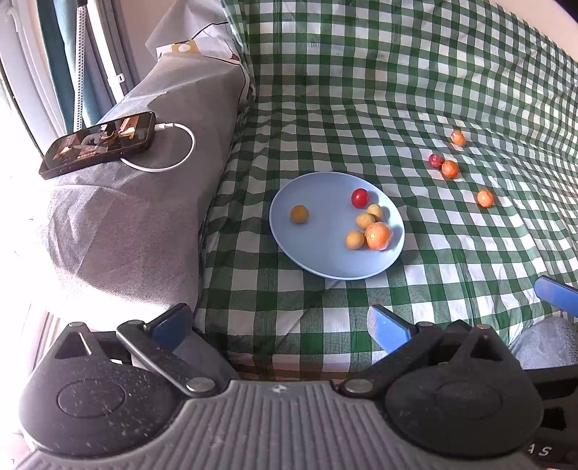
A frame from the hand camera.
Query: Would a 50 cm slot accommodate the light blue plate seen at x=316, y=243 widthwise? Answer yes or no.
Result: yes
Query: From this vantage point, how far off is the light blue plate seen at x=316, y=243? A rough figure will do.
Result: 0.37 m
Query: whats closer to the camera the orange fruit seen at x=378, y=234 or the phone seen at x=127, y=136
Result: the phone
